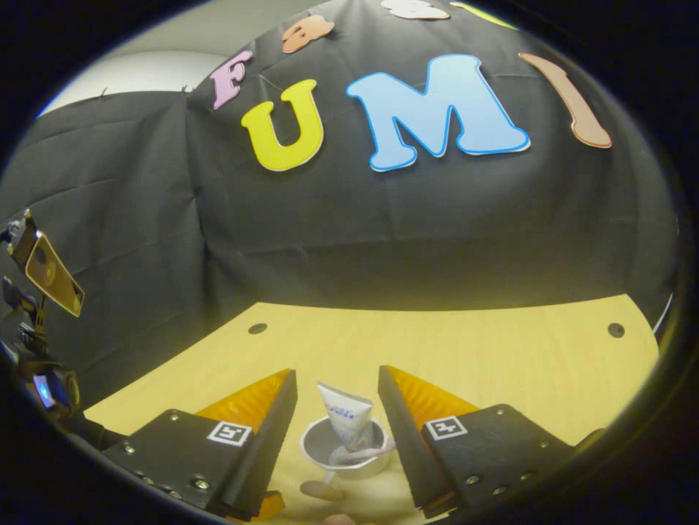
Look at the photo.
Estimate the camera's range to the spot at [148, 267].
(A) 32.5 centimetres
(B) 45.9 centimetres
(C) 64.7 centimetres
Answer:
C
Find the distance between the spot at [234, 136] and the spot at [164, 332].
(A) 91.7 centimetres
(B) 46.9 centimetres
Answer:
A
how far away is the spot at [164, 332] from the camera in this shot
(A) 34.6 centimetres
(B) 66.7 centimetres
(C) 128.8 centimetres
Answer:
B
What's the distance from my viewpoint to the spot at [475, 219]?
(A) 43.1 centimetres
(B) 24.0 centimetres
(C) 77.3 centimetres
(D) 138.6 centimetres
Answer:
A
please estimate depth for the spot at [234, 136]
(A) 113.8 centimetres
(B) 70.3 centimetres
(C) 43.4 centimetres
Answer:
B
